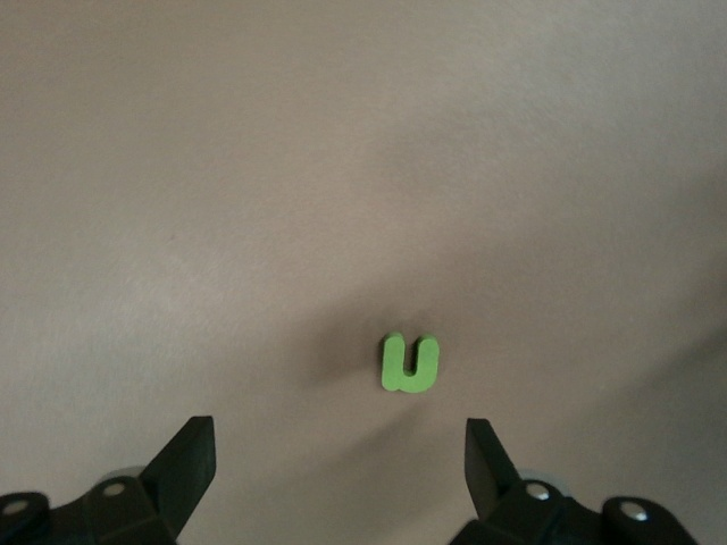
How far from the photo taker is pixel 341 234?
18.8 cm

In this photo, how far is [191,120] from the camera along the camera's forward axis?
18.4cm

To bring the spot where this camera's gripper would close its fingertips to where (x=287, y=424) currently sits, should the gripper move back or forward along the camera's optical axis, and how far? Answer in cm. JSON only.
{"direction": "forward", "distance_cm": 3.5}

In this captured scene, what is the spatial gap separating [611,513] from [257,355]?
144 mm

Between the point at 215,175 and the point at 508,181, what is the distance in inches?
4.87

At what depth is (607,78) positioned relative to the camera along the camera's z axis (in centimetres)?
17.9

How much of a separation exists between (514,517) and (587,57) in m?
0.174

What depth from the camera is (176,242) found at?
0.624ft

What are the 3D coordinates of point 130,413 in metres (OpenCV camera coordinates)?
(-0.109, 0.063, 0.200)

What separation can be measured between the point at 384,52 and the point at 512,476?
0.528 feet

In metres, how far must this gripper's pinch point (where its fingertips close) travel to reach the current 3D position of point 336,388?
0.035

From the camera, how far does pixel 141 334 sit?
0.641ft

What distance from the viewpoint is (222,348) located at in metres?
0.195

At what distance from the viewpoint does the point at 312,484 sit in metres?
0.202

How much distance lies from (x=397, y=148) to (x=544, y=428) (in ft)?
0.460

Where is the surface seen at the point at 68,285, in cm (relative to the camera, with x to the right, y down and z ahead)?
(-13.2, 0.4, 19.3)

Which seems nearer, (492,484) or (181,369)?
(492,484)

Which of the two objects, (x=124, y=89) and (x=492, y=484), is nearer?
(x=492, y=484)

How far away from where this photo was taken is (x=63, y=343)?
19.7 cm

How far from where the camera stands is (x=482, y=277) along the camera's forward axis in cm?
18.9

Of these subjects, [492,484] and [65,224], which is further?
[65,224]

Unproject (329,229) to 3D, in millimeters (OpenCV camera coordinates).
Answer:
(-16, -20, 188)

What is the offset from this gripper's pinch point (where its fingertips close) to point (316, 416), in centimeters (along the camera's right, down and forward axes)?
(-1.3, 0.0, 3.4)

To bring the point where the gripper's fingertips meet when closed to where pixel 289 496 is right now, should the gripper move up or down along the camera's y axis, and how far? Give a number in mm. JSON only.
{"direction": "down", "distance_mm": 40}

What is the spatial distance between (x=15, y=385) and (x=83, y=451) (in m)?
0.043
